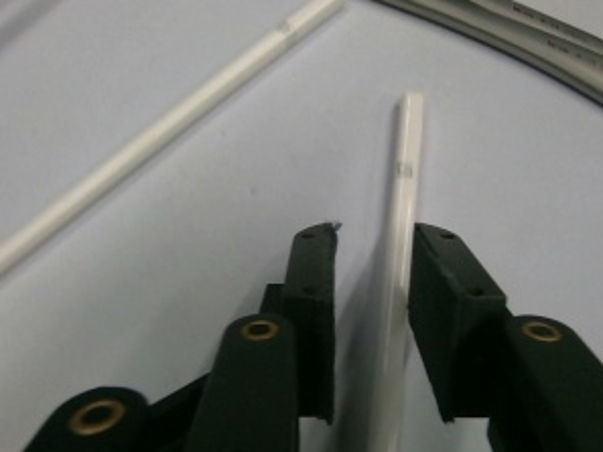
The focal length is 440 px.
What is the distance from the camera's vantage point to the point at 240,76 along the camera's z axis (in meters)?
0.155

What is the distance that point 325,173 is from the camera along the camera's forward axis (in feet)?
0.447

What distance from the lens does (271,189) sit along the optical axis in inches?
5.28

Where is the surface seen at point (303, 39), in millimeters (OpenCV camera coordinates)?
(1, -68, 163)

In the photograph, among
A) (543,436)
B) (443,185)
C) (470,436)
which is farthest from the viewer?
(443,185)

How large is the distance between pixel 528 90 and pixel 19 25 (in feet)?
0.602

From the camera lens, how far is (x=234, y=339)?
0.068 m

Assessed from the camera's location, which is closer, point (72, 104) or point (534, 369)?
point (534, 369)

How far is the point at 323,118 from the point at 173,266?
67 millimetres

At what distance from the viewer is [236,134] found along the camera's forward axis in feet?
0.471

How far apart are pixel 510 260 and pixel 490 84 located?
0.068 meters

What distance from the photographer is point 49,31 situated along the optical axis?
16.5 cm

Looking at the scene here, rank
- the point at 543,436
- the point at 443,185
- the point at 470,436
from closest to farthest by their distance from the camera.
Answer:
1. the point at 543,436
2. the point at 470,436
3. the point at 443,185

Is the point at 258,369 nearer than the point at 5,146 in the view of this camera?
Yes

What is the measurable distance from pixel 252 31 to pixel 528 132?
0.343 feet

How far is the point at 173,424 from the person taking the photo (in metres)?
0.062

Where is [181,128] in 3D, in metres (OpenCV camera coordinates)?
(-0.038, -0.031, 0.145)

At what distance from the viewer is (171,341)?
0.374ft

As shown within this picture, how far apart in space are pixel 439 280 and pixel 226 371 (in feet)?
0.135

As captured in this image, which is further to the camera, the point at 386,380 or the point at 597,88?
the point at 597,88

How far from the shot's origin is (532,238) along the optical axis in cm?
12.5

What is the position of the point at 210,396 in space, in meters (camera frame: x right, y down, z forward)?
(-0.012, 0.022, 0.057)

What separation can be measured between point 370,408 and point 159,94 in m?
0.118
